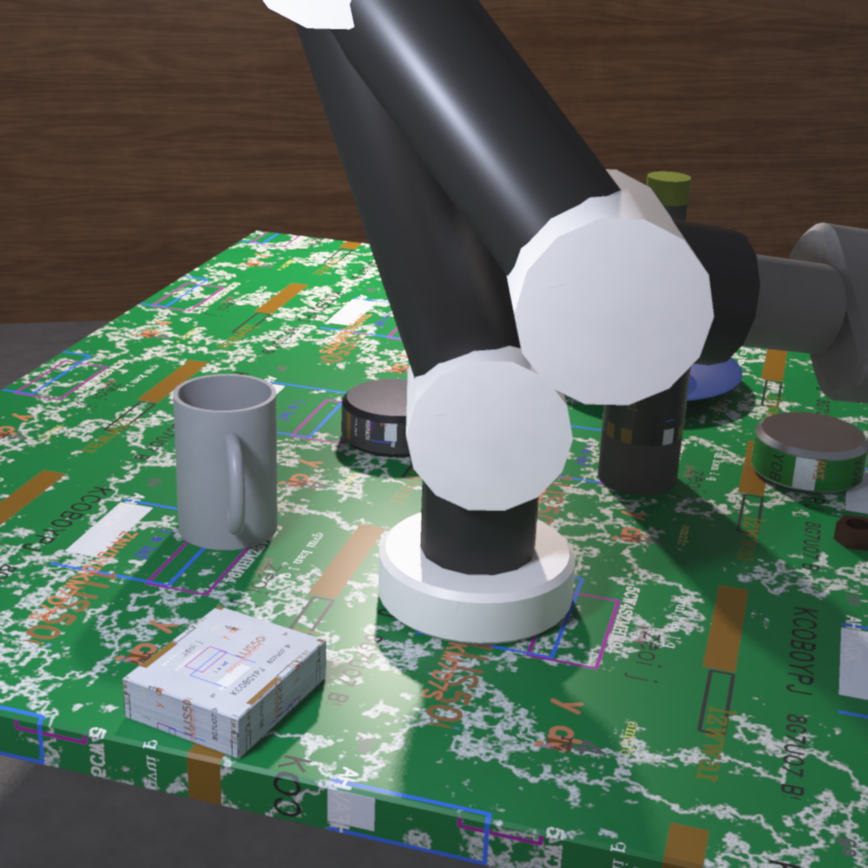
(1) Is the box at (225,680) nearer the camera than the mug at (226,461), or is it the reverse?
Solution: the box
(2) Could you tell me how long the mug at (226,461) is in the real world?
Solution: 12.0 cm
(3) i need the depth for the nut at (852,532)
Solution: 94.5 cm
